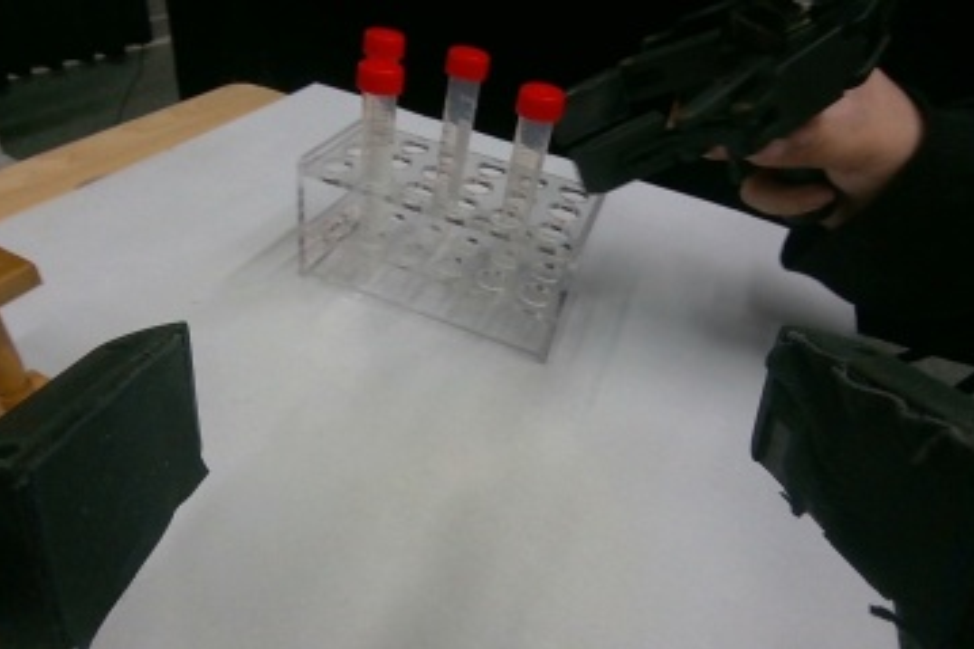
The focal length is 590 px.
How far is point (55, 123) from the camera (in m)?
1.802
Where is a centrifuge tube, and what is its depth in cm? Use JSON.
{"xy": [465, 61], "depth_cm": 30.2}
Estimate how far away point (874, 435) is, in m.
0.068
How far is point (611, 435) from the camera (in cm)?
28.6
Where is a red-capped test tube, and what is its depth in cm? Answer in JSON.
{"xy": [541, 96], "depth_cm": 27.1}
